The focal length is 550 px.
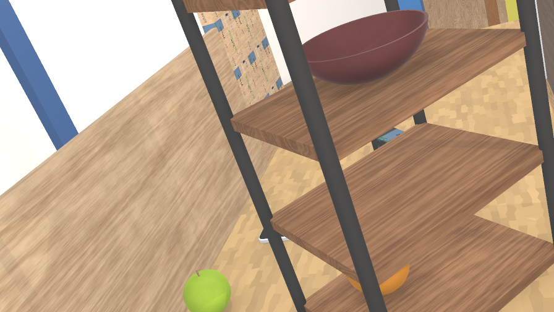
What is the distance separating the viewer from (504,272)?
644 mm

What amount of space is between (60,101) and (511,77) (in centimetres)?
161.1

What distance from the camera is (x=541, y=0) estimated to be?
7.475ft

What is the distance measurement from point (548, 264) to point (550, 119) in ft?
0.592

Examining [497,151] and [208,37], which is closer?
[497,151]

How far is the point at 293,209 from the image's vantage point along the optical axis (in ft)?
2.160

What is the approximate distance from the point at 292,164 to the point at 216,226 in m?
0.465

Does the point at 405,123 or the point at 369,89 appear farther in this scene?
the point at 405,123

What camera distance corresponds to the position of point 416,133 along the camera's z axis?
2.394 ft

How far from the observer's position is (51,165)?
3.285ft

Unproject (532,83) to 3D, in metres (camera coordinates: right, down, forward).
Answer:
(0.261, -0.074, 0.563)

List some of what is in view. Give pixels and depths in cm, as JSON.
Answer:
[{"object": "bowl", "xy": [363, 41], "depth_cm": 63.0}]

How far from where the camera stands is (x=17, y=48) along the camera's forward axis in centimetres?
194.1

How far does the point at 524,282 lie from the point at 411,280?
0.128m

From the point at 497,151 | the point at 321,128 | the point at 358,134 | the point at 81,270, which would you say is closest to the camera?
the point at 321,128

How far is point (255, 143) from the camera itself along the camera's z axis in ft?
6.022

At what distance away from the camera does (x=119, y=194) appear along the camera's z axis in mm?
1160

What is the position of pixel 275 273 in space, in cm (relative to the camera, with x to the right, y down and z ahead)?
(-0.2, 17.3, 81.4)
